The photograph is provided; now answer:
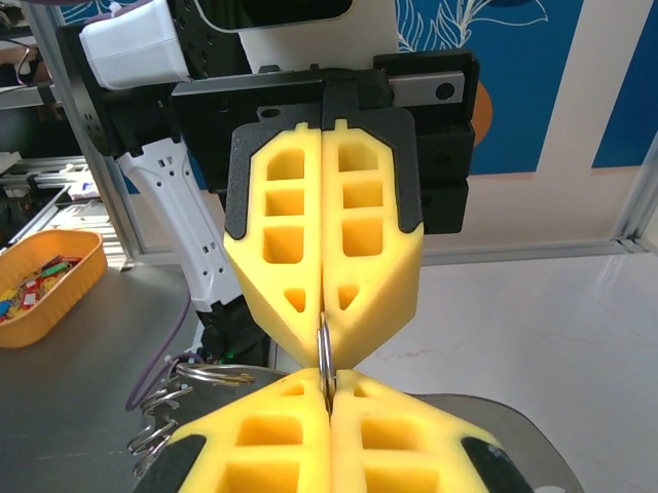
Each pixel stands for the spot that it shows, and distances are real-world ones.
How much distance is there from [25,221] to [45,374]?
0.745m

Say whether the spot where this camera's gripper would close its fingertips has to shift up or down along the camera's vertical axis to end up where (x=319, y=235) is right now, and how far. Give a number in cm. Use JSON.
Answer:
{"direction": "up", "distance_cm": 3.6}

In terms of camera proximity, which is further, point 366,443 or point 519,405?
point 519,405

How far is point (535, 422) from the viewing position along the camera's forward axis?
49.6cm

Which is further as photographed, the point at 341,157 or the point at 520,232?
the point at 520,232

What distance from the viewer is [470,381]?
1.798 feet

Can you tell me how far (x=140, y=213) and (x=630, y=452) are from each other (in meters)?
0.823

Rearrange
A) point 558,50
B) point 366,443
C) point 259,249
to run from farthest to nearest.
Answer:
point 558,50 > point 259,249 > point 366,443

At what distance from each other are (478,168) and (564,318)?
11.87 inches

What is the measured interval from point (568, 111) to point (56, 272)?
96.6 centimetres

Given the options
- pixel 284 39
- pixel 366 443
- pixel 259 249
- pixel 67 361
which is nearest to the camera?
pixel 366 443

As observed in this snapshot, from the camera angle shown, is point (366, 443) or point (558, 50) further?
point (558, 50)

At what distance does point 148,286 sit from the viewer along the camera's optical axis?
72.8 cm

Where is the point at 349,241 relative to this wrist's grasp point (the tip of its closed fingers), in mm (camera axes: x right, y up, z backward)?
(4, 35, -9)

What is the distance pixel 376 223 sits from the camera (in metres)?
0.100

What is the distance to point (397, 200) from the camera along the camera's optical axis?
0.330ft

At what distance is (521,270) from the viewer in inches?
28.79

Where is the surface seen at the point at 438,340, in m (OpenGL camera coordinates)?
(0.168, -0.142, -0.609)

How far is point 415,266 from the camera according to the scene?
0.326 feet

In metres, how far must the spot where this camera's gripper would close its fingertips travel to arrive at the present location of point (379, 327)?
0.019

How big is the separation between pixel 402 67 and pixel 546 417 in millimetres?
523

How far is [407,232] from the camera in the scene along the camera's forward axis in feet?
0.316

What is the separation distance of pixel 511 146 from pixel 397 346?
1.394 feet

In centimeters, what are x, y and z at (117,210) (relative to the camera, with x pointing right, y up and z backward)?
(-38.9, 6.8, -74.8)

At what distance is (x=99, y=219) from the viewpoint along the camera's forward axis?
3.019 ft

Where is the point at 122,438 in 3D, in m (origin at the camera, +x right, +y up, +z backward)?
(-0.253, -0.238, -0.497)

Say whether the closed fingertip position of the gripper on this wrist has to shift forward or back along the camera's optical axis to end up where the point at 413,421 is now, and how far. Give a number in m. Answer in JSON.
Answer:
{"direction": "back", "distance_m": 0.024}
